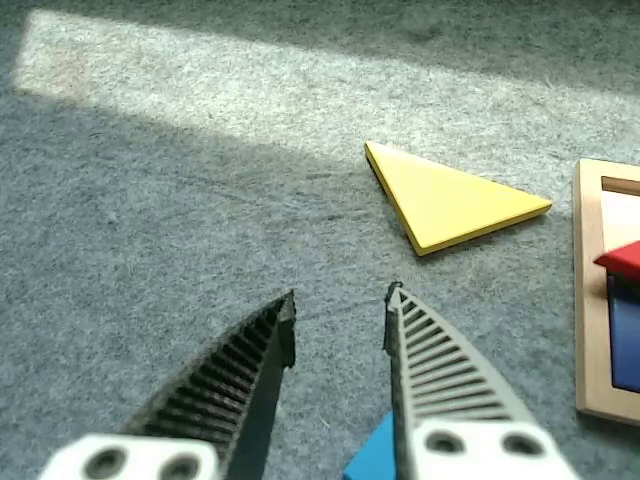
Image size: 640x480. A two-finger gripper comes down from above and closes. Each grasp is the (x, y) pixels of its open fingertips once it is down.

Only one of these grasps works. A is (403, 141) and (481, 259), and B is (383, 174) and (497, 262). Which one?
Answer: A

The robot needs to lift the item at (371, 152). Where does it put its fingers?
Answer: [[412, 276], [458, 162]]

